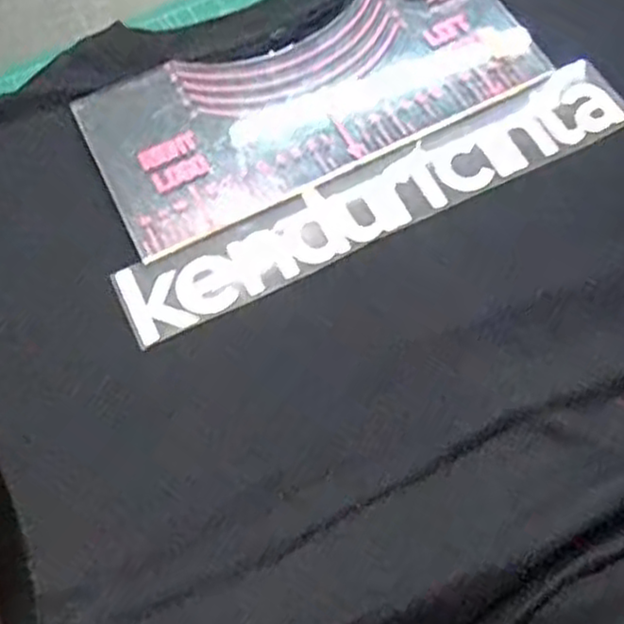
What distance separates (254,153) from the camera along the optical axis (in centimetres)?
41.1

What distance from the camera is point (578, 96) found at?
42.0 centimetres

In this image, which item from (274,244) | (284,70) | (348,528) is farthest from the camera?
(284,70)

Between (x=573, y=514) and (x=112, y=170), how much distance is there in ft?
0.95

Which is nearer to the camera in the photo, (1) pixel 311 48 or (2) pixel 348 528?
(2) pixel 348 528

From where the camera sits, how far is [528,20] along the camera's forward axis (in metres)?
0.44

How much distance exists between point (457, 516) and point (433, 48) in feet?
0.88

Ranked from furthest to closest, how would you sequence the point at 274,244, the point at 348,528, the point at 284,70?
the point at 284,70 → the point at 274,244 → the point at 348,528

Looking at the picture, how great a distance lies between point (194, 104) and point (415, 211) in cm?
14.2

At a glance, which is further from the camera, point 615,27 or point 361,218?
point 615,27

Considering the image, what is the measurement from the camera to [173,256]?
0.39m

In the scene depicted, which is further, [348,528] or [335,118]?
[335,118]

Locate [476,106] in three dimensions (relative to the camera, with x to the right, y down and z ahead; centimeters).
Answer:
(9.3, -11.7, 41.7)

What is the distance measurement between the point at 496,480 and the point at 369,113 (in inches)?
8.21

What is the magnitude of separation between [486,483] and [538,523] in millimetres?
27

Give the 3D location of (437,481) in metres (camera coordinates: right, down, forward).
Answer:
(0.057, 0.076, 0.343)

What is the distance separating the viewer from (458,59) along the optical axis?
0.43 m

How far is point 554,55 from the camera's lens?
1.424 feet

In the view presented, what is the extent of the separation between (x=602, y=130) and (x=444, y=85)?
92 mm

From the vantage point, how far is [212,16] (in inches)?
18.07

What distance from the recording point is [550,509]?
1.093 feet

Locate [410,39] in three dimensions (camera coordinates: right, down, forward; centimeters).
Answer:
(5.9, -16.4, 43.9)

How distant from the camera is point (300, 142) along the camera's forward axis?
1.353 ft
